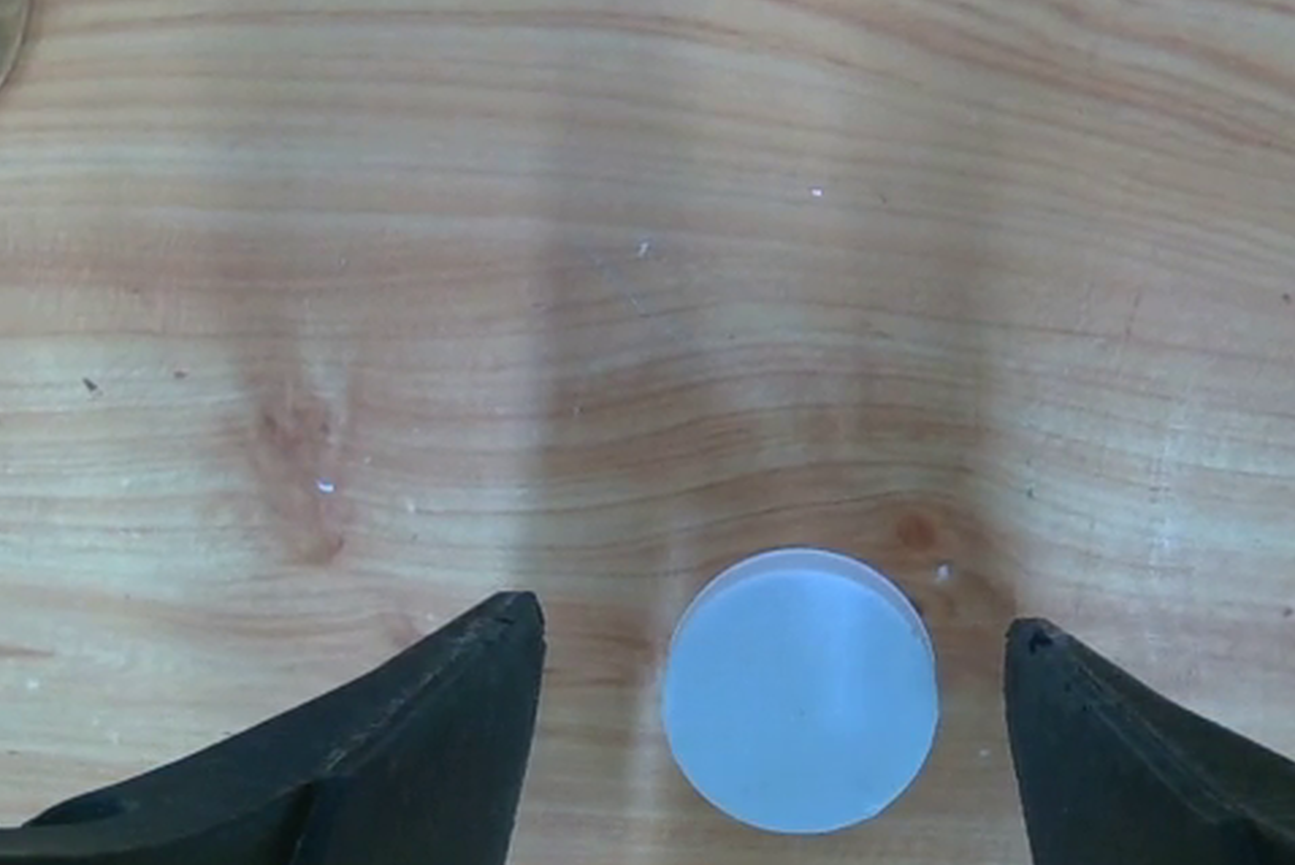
Hey, how wide's the round white cap? (Unit: centimeters)

4 cm

what depth is the round white cap at
(Unit: centimeters)

15 cm

